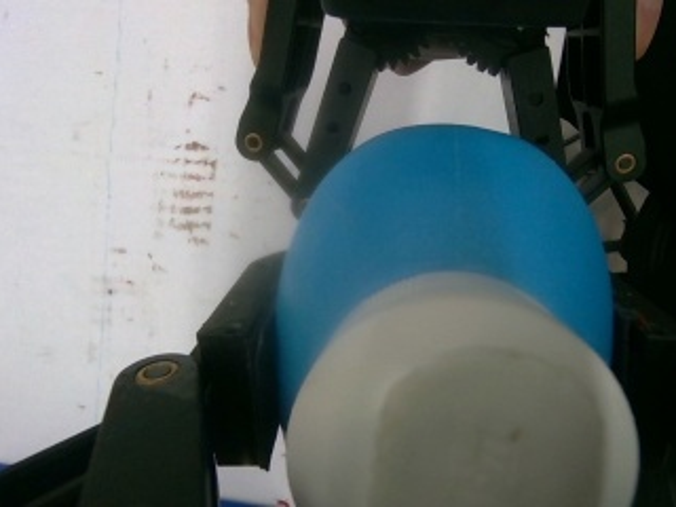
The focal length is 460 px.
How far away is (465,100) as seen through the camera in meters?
0.30

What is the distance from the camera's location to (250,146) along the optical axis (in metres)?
0.13

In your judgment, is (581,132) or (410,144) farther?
(581,132)

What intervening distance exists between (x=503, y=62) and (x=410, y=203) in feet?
0.19

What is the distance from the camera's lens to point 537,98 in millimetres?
109

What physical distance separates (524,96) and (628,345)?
0.07 m

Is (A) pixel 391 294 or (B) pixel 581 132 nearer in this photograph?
(A) pixel 391 294

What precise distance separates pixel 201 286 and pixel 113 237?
7.4 centimetres

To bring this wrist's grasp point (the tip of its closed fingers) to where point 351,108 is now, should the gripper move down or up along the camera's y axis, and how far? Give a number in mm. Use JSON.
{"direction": "up", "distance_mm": 45}

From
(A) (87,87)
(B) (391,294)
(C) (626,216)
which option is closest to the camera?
(B) (391,294)

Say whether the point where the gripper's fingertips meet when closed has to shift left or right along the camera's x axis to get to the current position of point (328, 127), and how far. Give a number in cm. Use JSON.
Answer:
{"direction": "left", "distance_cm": 2.2}

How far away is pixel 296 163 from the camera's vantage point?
0.14 meters

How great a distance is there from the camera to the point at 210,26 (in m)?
0.32

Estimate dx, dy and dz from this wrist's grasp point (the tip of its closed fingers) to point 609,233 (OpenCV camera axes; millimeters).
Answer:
(509, -47, 736)

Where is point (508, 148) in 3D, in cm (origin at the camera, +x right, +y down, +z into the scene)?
(3.0, -1.8, 7.8)

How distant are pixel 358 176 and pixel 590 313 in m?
0.05

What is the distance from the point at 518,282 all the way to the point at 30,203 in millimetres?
382

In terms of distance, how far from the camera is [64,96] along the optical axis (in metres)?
0.34

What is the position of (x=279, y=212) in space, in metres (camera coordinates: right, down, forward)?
(-0.040, -0.029, 0.329)

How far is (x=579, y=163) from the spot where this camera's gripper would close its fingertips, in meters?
0.06

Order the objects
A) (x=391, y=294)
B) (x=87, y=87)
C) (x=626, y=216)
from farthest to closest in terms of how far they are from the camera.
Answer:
1. (x=626, y=216)
2. (x=87, y=87)
3. (x=391, y=294)

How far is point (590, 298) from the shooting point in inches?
2.86

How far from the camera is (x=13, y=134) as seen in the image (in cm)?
34.8

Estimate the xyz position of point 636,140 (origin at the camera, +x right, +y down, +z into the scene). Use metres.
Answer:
(0.076, -0.029, 0.110)

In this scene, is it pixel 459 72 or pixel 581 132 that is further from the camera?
pixel 459 72

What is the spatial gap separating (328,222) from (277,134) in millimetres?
51

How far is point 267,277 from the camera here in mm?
96
